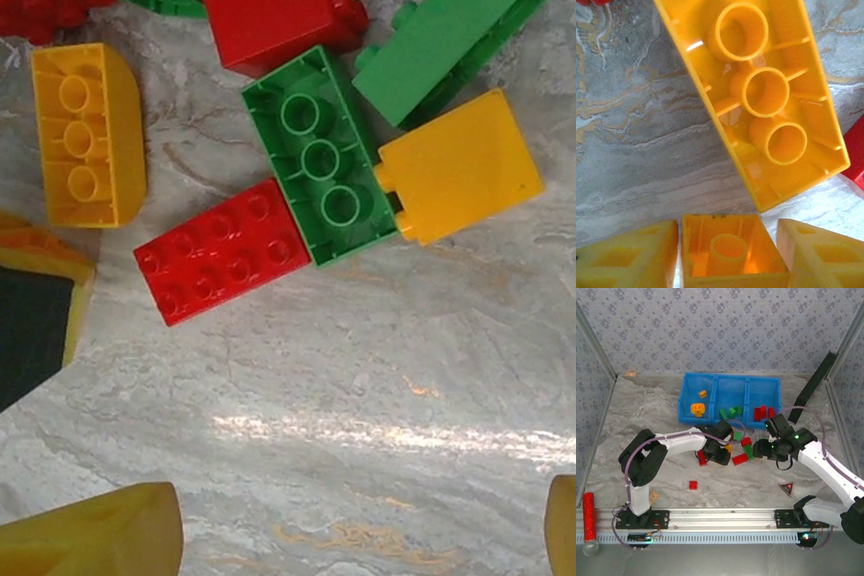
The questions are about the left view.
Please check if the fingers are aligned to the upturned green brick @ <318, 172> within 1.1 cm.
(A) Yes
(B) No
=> (B)
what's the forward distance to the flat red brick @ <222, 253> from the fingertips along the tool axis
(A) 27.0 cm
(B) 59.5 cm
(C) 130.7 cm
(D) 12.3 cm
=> (D)
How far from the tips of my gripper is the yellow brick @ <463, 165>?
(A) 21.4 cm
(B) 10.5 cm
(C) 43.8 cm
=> (B)
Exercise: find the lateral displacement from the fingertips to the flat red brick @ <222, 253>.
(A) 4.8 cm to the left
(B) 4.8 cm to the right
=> (A)
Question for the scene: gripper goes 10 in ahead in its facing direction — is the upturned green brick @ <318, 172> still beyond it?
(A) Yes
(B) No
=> (B)
